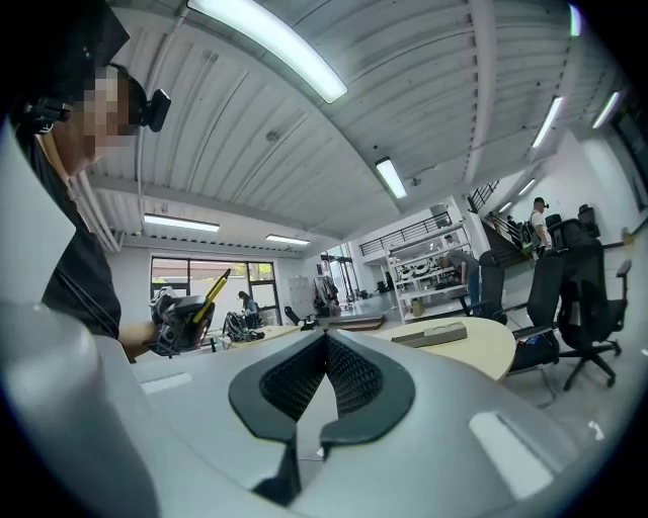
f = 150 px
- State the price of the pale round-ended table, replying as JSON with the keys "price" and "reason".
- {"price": null, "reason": "The photo doesn't show what the table cost."}
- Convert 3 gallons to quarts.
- 12 quarts
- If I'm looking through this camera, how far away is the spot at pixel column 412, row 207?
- The spot at pixel column 412, row 207 sits about 368 centimetres away.
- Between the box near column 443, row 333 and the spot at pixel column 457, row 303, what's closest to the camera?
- That's the box near column 443, row 333.
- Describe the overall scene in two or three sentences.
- This is a wide-angle view of a bright indoor workspace with a white corrugated ceiling and long strip lights. A gripper with dark, textured jaws is in the foreground, and a person with a blurred face stands at the left wearing gear on their head. Tables, shelves, chairs and a few other people can be seen further back.
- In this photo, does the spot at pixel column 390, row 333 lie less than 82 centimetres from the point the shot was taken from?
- no
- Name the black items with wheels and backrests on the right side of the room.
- They are black office chairs.
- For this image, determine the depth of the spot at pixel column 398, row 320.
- Somewhere near 370 centimetres.
